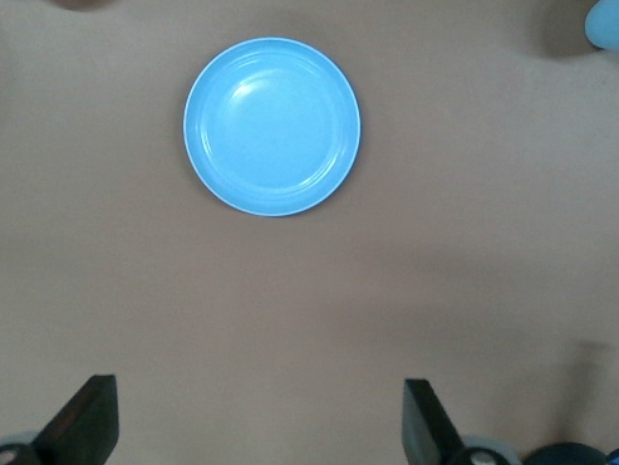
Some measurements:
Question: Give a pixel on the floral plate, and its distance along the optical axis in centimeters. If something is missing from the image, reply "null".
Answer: null

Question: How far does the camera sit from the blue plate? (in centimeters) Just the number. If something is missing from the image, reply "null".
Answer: 55.9

